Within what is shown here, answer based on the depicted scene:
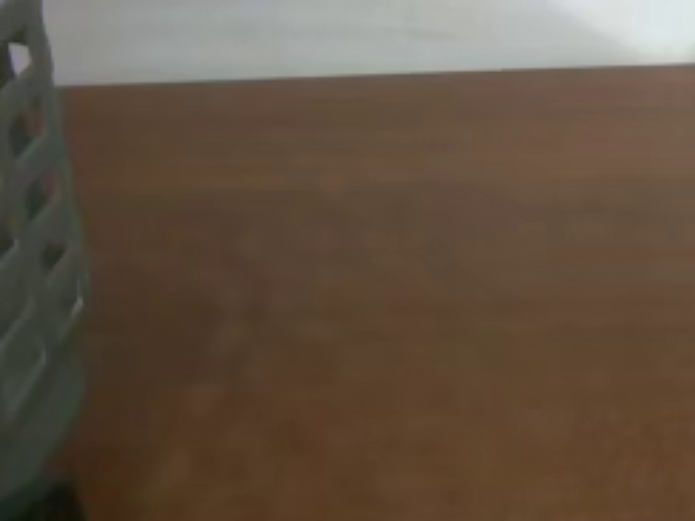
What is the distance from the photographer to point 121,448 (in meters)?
0.37

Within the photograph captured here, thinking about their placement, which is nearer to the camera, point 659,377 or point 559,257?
point 659,377

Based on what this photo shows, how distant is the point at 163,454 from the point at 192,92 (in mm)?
327

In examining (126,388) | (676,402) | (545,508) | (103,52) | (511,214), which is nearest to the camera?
(545,508)

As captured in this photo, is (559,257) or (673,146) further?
(673,146)

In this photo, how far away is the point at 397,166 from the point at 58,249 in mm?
211

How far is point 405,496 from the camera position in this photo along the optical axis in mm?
324

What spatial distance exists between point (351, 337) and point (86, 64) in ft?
1.17

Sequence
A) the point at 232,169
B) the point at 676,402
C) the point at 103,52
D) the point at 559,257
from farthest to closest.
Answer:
the point at 103,52 > the point at 232,169 > the point at 559,257 > the point at 676,402

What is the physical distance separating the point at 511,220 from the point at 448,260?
0.04 meters

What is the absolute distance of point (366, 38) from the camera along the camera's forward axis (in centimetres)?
62.2

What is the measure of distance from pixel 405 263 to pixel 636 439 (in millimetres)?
150

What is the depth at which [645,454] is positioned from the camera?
322 millimetres

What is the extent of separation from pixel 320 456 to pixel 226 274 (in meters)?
0.13

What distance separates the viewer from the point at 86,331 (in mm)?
429

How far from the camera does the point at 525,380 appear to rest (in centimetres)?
36.2

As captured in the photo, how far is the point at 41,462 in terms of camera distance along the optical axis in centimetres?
35.3

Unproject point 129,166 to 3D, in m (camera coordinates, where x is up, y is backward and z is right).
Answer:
(0.054, -0.556, -0.119)

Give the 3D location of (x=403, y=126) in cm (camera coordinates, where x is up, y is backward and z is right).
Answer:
(8.1, -55.9, 3.4)

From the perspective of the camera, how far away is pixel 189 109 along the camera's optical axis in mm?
611

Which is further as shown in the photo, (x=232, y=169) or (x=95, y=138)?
(x=95, y=138)

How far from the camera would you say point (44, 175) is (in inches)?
13.17

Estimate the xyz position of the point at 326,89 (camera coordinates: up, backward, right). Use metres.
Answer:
(0.112, -0.615, -0.012)
